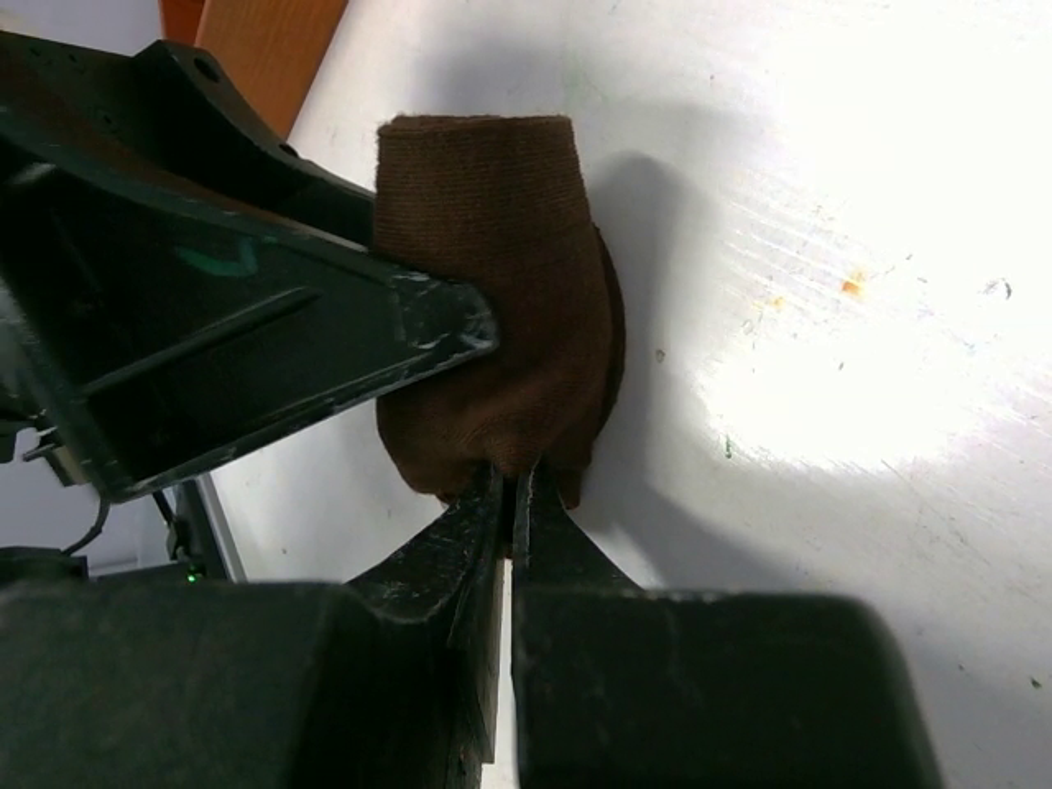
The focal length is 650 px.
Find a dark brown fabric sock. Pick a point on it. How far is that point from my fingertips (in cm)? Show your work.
Where the fingertips would meet: pixel (516, 471), depth ≈ 14.9 cm
Dark brown fabric sock: pixel (480, 196), depth ≈ 11.6 cm
Ahead = object depth − fingertip depth = 11.6 − 14.9 = -3.3 cm
Right of the fingertips ≈ -0.5 cm
Down from the fingertips ≈ -5.3 cm
Distance = √(ahead² + right² + down²) = √((-3.3)² + (-0.5)² + (-5.3)²) = 6.3 cm
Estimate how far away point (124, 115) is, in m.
0.159
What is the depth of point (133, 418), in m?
0.130
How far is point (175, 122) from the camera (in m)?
0.168
